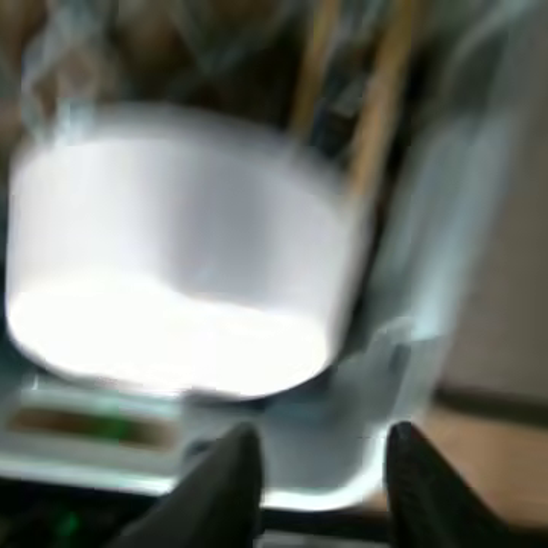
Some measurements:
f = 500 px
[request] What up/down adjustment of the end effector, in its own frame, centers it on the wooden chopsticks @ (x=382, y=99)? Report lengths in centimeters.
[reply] 4.9 cm up
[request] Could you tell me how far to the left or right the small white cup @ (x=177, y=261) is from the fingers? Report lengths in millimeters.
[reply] 33 mm left
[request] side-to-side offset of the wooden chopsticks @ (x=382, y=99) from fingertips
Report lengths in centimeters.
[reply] 2.6 cm right
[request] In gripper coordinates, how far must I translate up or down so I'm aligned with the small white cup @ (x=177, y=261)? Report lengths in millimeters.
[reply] 22 mm up
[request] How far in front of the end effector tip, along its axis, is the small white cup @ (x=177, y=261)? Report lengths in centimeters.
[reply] 3.9 cm
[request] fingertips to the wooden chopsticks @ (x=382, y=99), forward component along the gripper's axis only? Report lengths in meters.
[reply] 0.133 m
